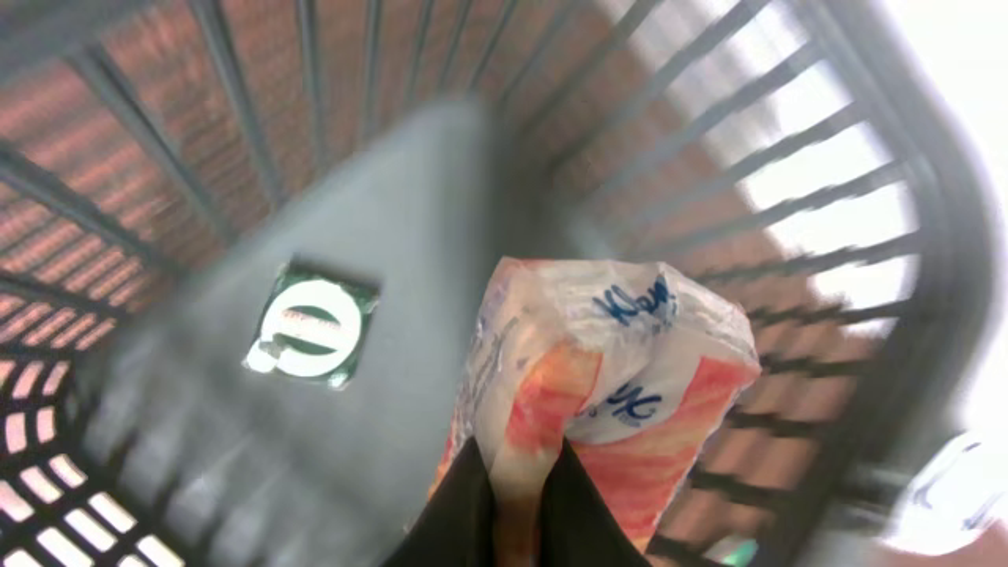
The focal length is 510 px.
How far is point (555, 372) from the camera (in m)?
0.08
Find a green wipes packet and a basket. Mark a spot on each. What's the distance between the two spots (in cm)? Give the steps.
Green wipes packet: at (320, 306), depth ≈ 32.4 cm
Basket: at (649, 128), depth ≈ 32.4 cm
Gap in the image plane ≈ 23.8 cm
Depth gap = 32.4 - 32.4 = 0.0 cm
Straight-line distance = √(gap in the image plane² + depth gap²) = √(23.8² + 0.0²) = 23.8 cm
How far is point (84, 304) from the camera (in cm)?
24.6
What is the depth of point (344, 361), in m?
0.33
